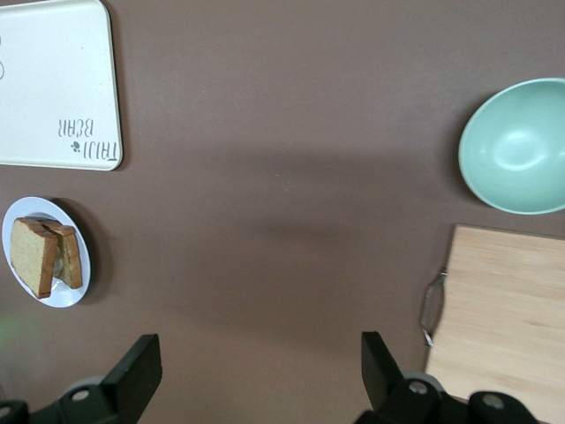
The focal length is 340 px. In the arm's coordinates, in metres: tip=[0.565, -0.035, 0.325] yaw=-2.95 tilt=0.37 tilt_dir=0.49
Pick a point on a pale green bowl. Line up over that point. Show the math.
Pale green bowl: at (513, 139)
Where the gripper would land: (357, 207)
Offset right in the image ≈ 0.170 m
Offset up in the image ≈ 0.089 m
Image right, in the arm's axes = (cos(yaw), sin(yaw)) = (cos(-2.95), sin(-2.95)) = (-0.982, -0.190)
Image up, in the arm's axes = (-sin(yaw), cos(yaw)) = (0.190, -0.982)
Move = offset right · image right + offset up · image up = 0.170 · (-0.982, -0.190) + 0.089 · (0.190, -0.982) = (-0.150, -0.120) m
Goal = tip + move = (0.565, -0.035) + (-0.150, -0.120) = (0.415, -0.155) m
Length of the move = √((-0.150)² + (-0.120)²) = 0.192 m
Lined up already (within 0.02 m)? 0.192 ≥ 0.02, so no
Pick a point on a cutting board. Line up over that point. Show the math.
Cutting board: at (499, 339)
Where the gripper would land: (357, 207)
Offset right in the image ≈ 0.185 m
Offset up in the image ≈ -0.158 m
Image right, in the arm's axes = (cos(yaw), sin(yaw)) = (cos(-2.95), sin(-2.95)) = (-0.982, -0.190)
Image up, in the arm's axes = (-sin(yaw), cos(yaw)) = (0.190, -0.982)
Move = offset right · image right + offset up · image up = 0.185 · (-0.982, -0.190) + (-0.158) · (0.190, -0.982) = (-0.212, 0.120) m
Goal = tip + move = (0.565, -0.035) + (-0.212, 0.120) = (0.353, 0.085) m
Length of the move = √((-0.212)² + 0.120²) = 0.244 m
Lined up already (within 0.02 m)? 0.244 ≥ 0.02, so no
